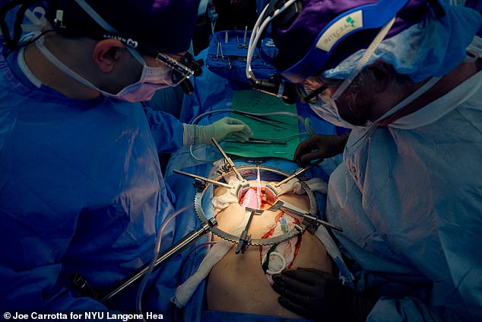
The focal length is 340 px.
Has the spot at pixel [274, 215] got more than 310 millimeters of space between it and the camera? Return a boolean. true
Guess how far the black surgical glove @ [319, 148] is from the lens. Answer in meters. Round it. Approximately 0.87 meters.
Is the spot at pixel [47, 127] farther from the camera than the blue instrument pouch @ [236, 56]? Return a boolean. false
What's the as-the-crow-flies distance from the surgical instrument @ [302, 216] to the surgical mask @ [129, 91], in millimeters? About 412 millimeters apart.
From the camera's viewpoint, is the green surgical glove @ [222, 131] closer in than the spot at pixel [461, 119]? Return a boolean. false
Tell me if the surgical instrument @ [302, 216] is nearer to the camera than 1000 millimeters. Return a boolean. true
